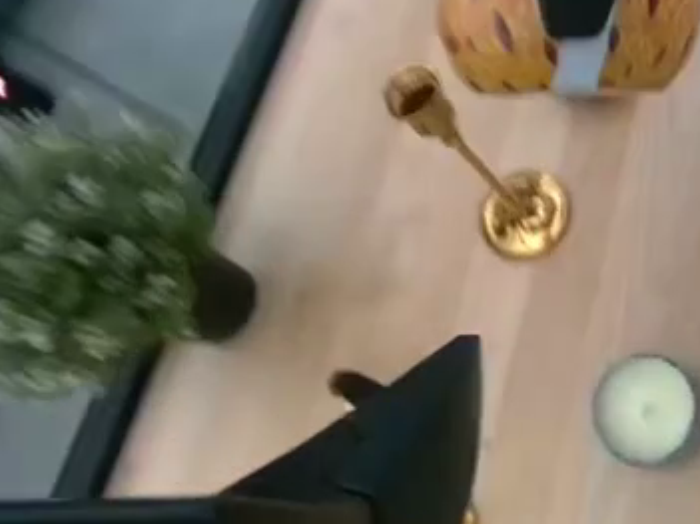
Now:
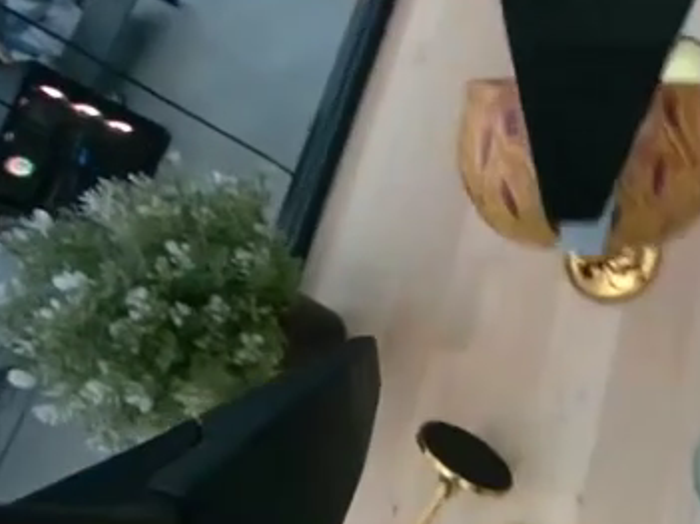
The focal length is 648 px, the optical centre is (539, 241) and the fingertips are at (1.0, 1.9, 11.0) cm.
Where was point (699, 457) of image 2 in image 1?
[598, 397]
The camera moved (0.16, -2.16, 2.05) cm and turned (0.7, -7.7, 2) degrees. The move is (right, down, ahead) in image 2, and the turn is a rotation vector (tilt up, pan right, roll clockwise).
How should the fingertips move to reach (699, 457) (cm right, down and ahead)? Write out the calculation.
Match in image 1: (598, 397)
Lens distortion: small
With the camera's turn undone = (598, 397) rotated by (-0.7, 7.7, -2) degrees = (693, 405)
Parallax in y = 405 - 457 = -52 px
Pixels from centre = 405 - 241 = 164 px
Depth = (focal length × move down - pixels from centre × move ahead) / parallax = (648 × (-2.16) - 164 × 2.05) / (-52) = (-1399.68 - 336.2) / (-52) = -1735.88 / (-52) = 33.4 cm
Right of the camera = (x - centre x) × depth / focal length = (699 - 539) × 33.4 / 648 = 8.2 cm
Down from the camera = (y - centre y) × depth / focal length = (457 - 241) × 33.4 / 648 = 11.1 cm
From the fingertips = (right, down, depth) - fingertips = (8.2, 11.1, 33.4) - (1.0, 1.9, 11.0) = (7.2, 9.2, 22.4) cm
Is that point where the fingertips would close? no
